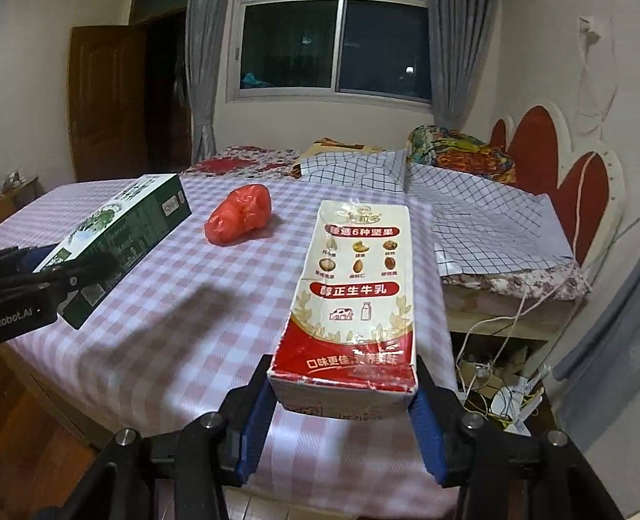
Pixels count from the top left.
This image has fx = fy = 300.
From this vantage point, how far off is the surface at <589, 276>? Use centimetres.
around 68.9 cm
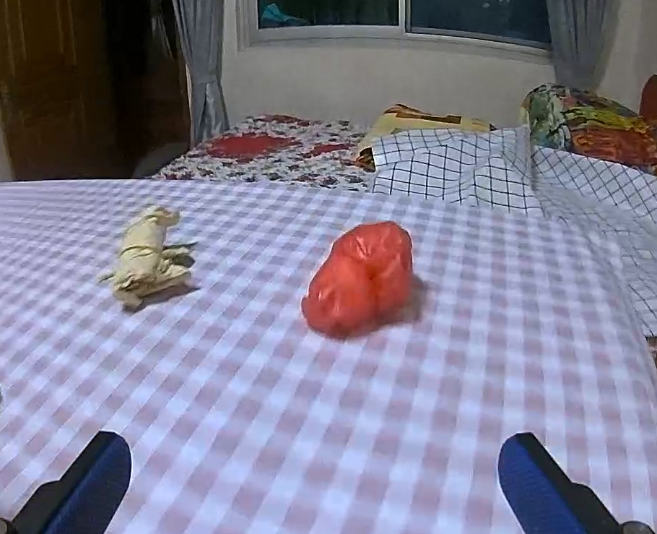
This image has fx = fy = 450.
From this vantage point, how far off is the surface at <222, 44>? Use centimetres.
around 212.5 cm
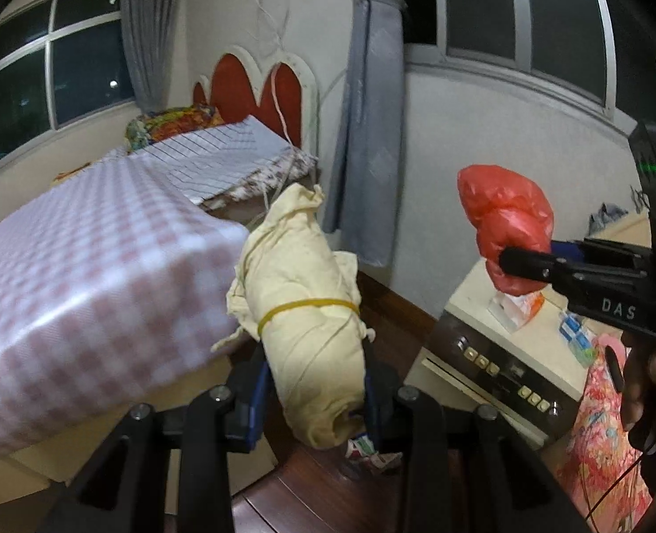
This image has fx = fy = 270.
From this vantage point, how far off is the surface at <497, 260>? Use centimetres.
around 15.5 cm
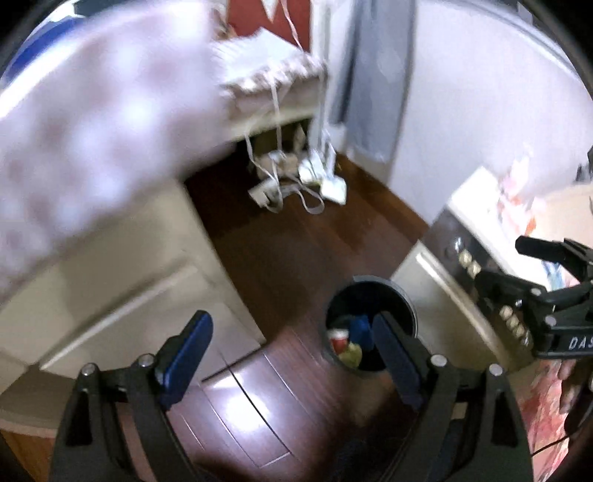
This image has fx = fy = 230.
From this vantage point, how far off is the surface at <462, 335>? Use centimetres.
around 44.0 cm
